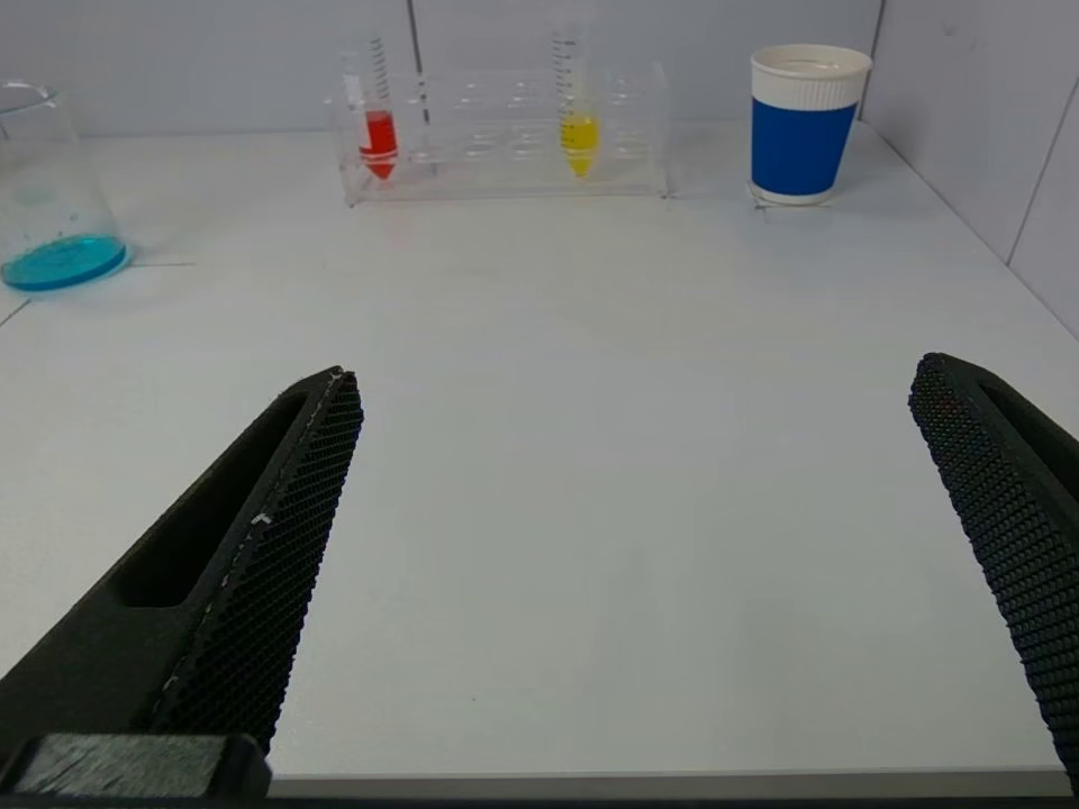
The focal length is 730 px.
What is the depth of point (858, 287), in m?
0.42
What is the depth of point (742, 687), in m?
0.23
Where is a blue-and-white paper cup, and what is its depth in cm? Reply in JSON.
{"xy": [812, 76], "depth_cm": 44.4}
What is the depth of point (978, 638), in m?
0.24
